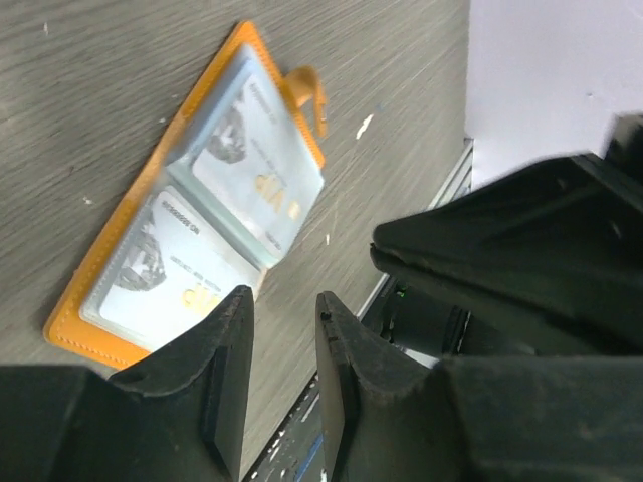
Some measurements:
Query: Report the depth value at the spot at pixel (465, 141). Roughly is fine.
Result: ~620 mm
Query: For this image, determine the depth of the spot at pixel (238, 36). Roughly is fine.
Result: ~192 mm
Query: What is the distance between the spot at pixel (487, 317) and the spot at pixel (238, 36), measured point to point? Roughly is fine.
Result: ~157 mm
